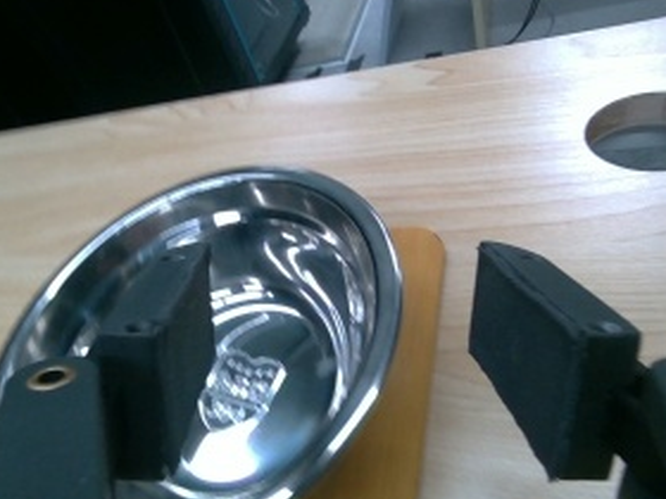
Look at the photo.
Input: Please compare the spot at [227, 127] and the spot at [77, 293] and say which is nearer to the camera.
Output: spot at [77, 293]
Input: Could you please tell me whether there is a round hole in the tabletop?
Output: Yes, there is.
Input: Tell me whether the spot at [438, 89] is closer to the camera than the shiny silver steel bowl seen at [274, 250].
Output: no
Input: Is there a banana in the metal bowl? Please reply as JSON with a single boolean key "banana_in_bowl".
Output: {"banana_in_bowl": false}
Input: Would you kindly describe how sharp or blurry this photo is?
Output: The photo is somewhat soft and blurry overall.
